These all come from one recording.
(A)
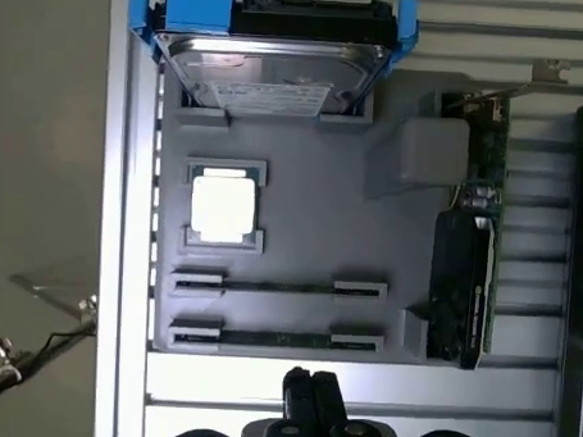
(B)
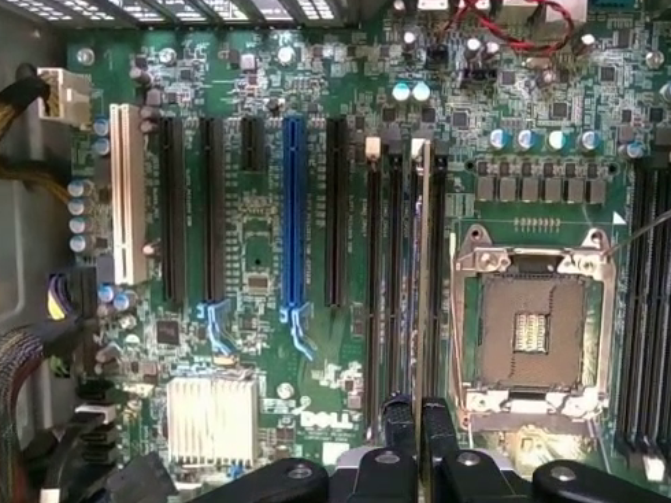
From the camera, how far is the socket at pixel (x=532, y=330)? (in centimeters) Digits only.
25.5
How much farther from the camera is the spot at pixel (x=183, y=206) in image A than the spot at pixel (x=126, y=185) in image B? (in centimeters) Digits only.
8.8
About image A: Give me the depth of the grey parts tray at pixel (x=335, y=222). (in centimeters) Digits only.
35.4
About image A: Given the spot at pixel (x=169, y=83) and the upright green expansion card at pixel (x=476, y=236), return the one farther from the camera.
spot at pixel (x=169, y=83)
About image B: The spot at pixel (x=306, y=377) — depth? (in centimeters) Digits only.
27.4
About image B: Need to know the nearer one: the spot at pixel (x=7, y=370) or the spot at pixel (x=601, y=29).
spot at pixel (x=7, y=370)
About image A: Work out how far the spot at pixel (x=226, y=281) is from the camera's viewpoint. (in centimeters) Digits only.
34.9
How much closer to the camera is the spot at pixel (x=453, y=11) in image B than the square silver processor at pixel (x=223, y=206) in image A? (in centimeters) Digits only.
9.7
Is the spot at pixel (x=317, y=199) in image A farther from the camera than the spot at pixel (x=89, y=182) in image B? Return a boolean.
true
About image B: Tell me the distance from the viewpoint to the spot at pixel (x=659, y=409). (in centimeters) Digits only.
25.2
